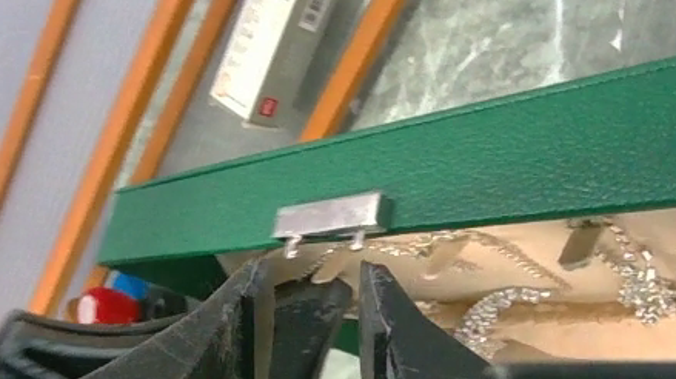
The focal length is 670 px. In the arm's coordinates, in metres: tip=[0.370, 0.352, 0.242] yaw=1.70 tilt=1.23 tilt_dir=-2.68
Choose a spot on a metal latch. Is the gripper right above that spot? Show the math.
Metal latch: at (350, 216)
Spot straight below the gripper: (557, 306)
Gap right in the picture ≈ 0.007 m (measured parallel to the ground, though from here the point appears left of the landing spot)
Gap up in the picture ≈ 0.014 m
Picture right, in the arm's axes = (cos(yaw), sin(yaw)) = (cos(1.70), sin(1.70)) = (-0.129, 0.992)
Picture up, in the arm's axes = (-sin(yaw), cos(yaw)) = (-0.992, -0.129)
Move = gap right × picture right + gap up × picture up = 0.007 × (-0.129, 0.992) + 0.014 × (-0.992, -0.129) = (-0.015, 0.005) m
Goal = tip + move = (0.370, 0.352) + (-0.015, 0.005) = (0.355, 0.357) m
Length of the move = √((-0.015)² + 0.005²) = 0.016 m
Lined up (within 0.02 m)? 0.016 < 0.02, so yes
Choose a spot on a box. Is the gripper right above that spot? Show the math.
Box: at (287, 6)
Spot straight below the gripper: (557, 306)
Gap right in the picture ≈ -0.194 m
Gap up in the picture ≈ 0.208 m
Picture right, in the arm's axes = (cos(yaw), sin(yaw)) = (cos(1.70), sin(1.70)) = (-0.129, 0.992)
Picture up, in the arm's axes = (-sin(yaw), cos(yaw)) = (-0.992, -0.129)
Move = gap right × picture right + gap up × picture up = -0.194 × (-0.129, 0.992) + 0.208 × (-0.992, -0.129) = (-0.181, -0.219) m
Goal = tip + move = (0.370, 0.352) + (-0.181, -0.219) = (0.189, 0.133) m
Length of the move = √((-0.181)² + (-0.219)²) = 0.284 m
Lined up (within 0.02 m)? 0.284 ≥ 0.02, so no
